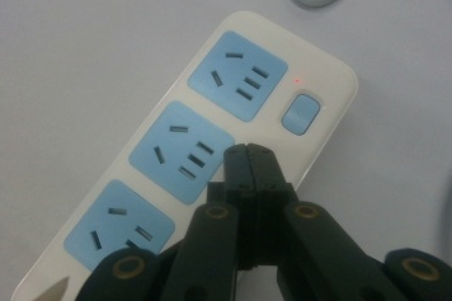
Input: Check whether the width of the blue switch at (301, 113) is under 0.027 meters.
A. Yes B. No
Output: A
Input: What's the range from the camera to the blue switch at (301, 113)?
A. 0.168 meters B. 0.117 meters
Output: B
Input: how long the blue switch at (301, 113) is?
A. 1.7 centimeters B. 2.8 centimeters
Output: A
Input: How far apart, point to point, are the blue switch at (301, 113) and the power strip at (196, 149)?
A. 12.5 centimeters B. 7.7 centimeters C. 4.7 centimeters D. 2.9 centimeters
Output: C
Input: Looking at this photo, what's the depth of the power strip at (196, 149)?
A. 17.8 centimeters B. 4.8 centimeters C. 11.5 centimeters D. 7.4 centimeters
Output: C
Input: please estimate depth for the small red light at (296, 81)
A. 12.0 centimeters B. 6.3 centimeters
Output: A
